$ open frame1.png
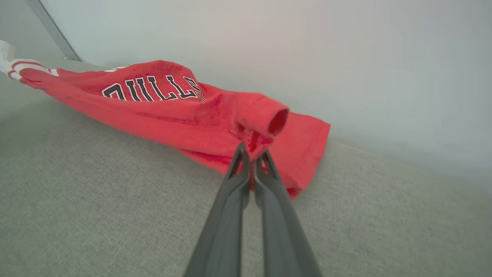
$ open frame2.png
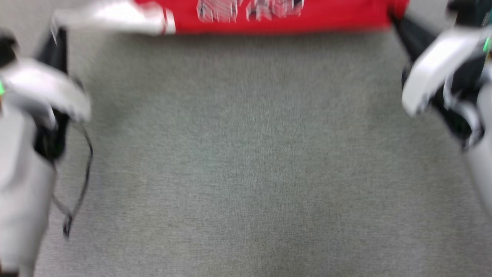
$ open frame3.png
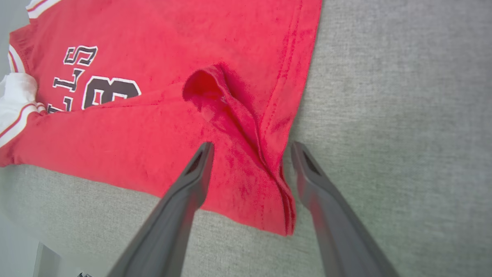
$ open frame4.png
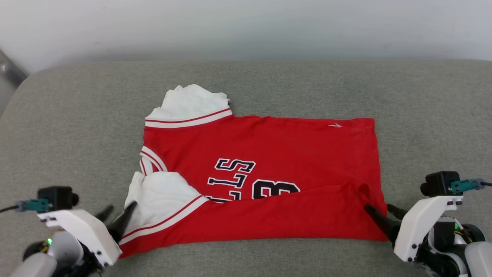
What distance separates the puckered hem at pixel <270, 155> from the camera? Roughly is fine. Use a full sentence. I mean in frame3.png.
The range from the camera to the puckered hem at pixel <270, 155> is 122 mm.
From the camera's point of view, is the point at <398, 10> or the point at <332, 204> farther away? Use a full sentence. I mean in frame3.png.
Between the point at <332, 204> and the point at <398, 10>, the one lying at greater depth is the point at <398, 10>.
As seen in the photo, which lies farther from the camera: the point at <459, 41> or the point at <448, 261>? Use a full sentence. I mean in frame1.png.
Of the point at <459, 41> and the point at <448, 261>, the more remote from the camera is the point at <459, 41>.
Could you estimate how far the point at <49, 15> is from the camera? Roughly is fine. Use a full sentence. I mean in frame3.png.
The range from the camera to the point at <49, 15> is 257 mm.
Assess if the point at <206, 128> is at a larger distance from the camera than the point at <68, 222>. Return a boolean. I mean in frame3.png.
False
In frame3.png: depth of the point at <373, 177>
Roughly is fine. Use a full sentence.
The distance from the camera to the point at <373, 177> comes out to 105 mm.
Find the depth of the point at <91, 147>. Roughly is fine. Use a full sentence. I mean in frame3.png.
Looking through the camera, the point at <91, 147> is about 189 mm away.
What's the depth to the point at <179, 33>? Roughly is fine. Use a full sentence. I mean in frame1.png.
Judging by eye, the point at <179, 33> is 413 mm from the camera.
